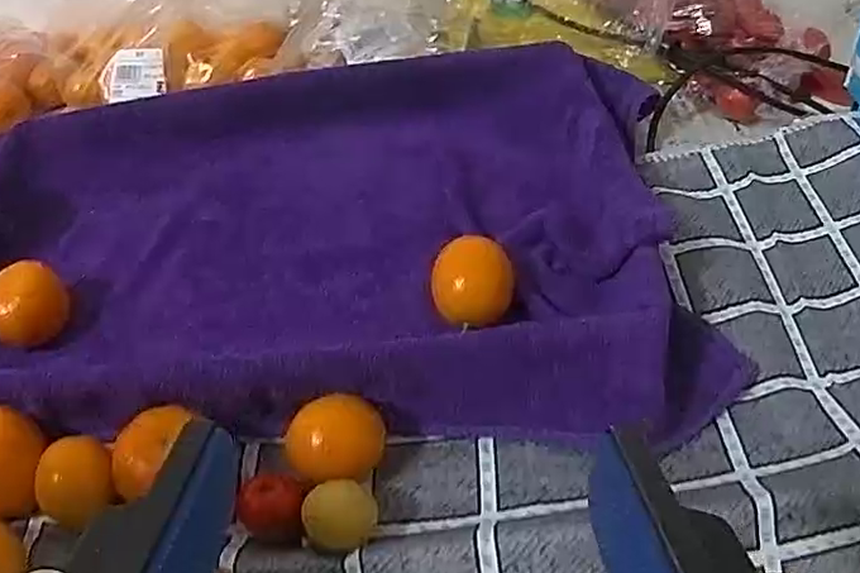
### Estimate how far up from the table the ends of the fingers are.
113 mm

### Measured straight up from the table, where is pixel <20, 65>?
32 mm

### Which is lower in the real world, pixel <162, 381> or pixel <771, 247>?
pixel <771, 247>

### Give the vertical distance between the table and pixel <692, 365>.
0 mm

